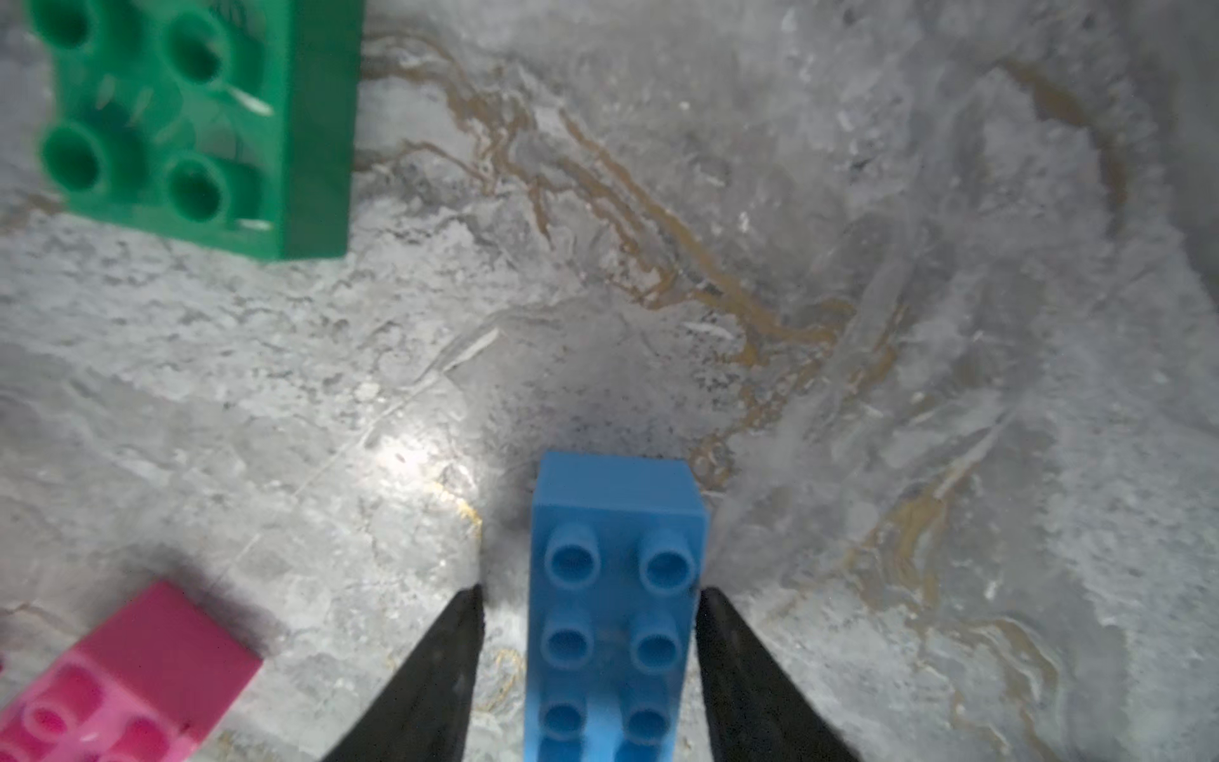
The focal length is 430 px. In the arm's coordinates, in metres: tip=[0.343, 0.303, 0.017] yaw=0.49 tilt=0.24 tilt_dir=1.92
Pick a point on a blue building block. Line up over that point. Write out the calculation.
Blue building block: pixel (619, 514)
Going straight down, the gripper lands at: (594, 616)
Gap right in the image ≈ 0.004 m
Gap up in the image ≈ 0.032 m
Image right, in the arm's axes = (cos(yaw), sin(yaw)) = (cos(0.49), sin(0.49)) = (0.882, 0.471)
Image up, in the arm's axes = (-sin(yaw), cos(yaw)) = (-0.471, 0.882)
Move = gap right × image right + gap up × image up = 0.004 × (0.882, 0.471) + 0.032 × (-0.471, 0.882) = (-0.012, 0.030) m
Goal = tip + move = (0.343, 0.303) + (-0.012, 0.030) = (0.331, 0.333) m
Length of the move = √((-0.012)² + 0.030²) = 0.032 m
Lined up before the move (within 0.02 m)? 0.032 ≥ 0.02, so no
